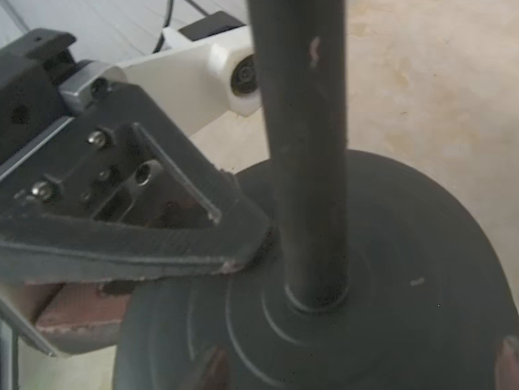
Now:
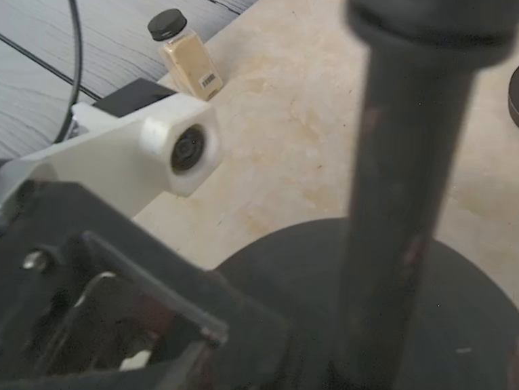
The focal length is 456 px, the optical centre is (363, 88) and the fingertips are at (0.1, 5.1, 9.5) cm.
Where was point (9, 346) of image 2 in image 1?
[69, 194]
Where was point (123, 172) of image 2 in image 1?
[192, 87]
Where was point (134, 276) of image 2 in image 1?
[166, 163]
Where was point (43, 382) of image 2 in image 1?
[81, 221]
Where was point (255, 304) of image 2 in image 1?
[249, 203]
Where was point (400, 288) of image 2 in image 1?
[321, 199]
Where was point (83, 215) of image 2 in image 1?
[136, 110]
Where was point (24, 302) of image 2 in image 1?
[82, 165]
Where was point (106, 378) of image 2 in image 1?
[125, 230]
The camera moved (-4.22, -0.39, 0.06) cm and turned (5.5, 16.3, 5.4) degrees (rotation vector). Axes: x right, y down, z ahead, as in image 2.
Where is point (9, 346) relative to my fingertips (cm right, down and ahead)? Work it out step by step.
Match in image 1: (69, 194)
Lens distortion: small
Corrected for the turn = (69, 194) rotated by (-5.5, -16.3, -5.4) degrees = (-162, 324)
Parallax in x = -162 − 9 = -171 px
Pixels from centre = -162 − 363 = -525 px
Depth = (focal length × move right − pixels from centre × move ahead) / parallax = (456 × (-4.22) − (-525) × 0.06) / (-171) = (-1924.32 − (-31.5)) / (-171) = -1892.82 / (-171) = 11.1 cm
Right of the camera ≈ -8.6 cm
Down from the camera ≈ 5.8 cm
From the fingertips = (right, down, depth) − fingertips = (-8.6, 5.8, 11.1) − (0.1, 5.1, 9.5) = (-8.7, 0.7, 1.6) cm
Is that point where the fingertips would close? no
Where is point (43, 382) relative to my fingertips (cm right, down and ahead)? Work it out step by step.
Match in image 1: (81, 221)
Lens distortion: small
Corrected for the turn = (81, 221) rotated by (-5.5, -16.3, -5.4) degrees = (-141, 357)
Parallax in x = -141 − 43 = -184 px
Pixels from centre = -141 − 363 = -504 px
Depth = (focal length × move right − pixels from centre × move ahead) / parallax = (456 × (-4.22) − (-504) × 0.06) / (-184) = (-1924.32 − (-30.24)) / (-184) = -1894.08 / (-184) = 10.3 cm
Right of the camera ≈ -7.3 cm
Down from the camera ≈ 6.2 cm
From the fingertips = (right, down, depth) − fingertips = (-7.3, 6.2, 10.3) − (0.1, 5.1, 9.5) = (-7.4, 1.1, 0.8) cm
Is that point where the fingertips would close? no
